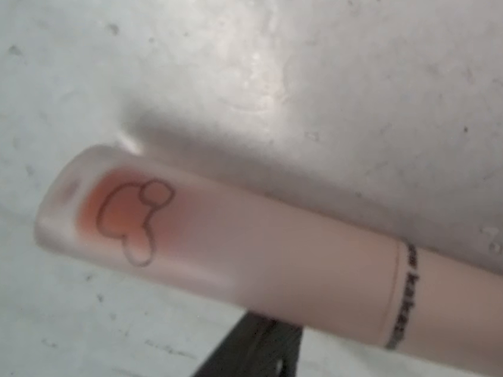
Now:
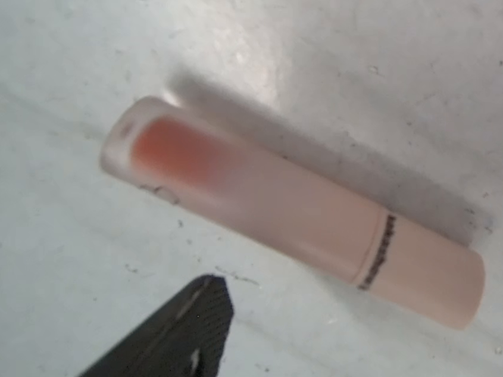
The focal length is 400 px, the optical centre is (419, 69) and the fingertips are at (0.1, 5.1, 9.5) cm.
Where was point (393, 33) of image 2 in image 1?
[334, 95]
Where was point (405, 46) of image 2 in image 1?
[349, 110]
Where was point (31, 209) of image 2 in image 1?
out of view
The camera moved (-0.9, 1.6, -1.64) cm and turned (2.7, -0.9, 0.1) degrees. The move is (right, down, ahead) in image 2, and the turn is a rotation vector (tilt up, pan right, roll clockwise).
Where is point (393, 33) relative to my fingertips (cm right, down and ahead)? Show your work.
Match in image 1: (334, 95)
Lens distortion: small
Without the rotation = (334, 95) rotated by (-2.7, 0.9, -0.1) degrees = (340, 114)
Disparity in y = 114 - 33 = 81 px
Pixels from centre = 114 - 69 = 45 px
Depth = (focal length * move down - pixels from centre * move ahead) / disparity = (400 * 1.6 - 45 * (-1.64)) / 81 = (640 - (-73.8)) / 81 = 713.8 / 81 = 8.8 cm
Right of the camera = (x - centre x) * depth / focal length = (393 - 419) * 8.8 / 400 = -0.6 cm
Down from the camera = (y - centre y) * depth / focal length = (33 - 69) * 8.8 / 400 = -0.8 cm
From the fingertips = (right, down, depth) - fingertips = (-0.6, -0.8, 8.8) - (0.1, 5.1, 9.5) = (-0.7, -5.9, -0.7) cm
Between the fingers? no
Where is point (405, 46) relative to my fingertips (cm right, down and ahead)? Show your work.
Match in image 1: (349, 110)
Lens distortion: small
Without the rotation = (349, 110) rotated by (-2.7, 0.9, -0.1) degrees = (355, 129)
Disparity in y = 129 - 46 = 83 px
Pixels from centre = 129 - 69 = 60 px
Depth = (focal length * move down - pixels from centre * move ahead) / disparity = (400 * 1.6 - 60 * (-1.64)) / 83 = (640 - (-98.4)) / 83 = 738.4 / 83 = 8.9 cm
Right of the camera = (x - centre x) * depth / focal length = (405 - 419) * 8.9 / 400 = -0.3 cm
Down from the camera = (y - centre y) * depth / focal length = (46 - 69) * 8.9 / 400 = -0.5 cm
From the fingertips = (right, down, depth) - fingertips = (-0.3, -0.5, 8.9) - (0.1, 5.1, 9.5) = (-0.4, -5.6, -0.6) cm
Between the fingers? no
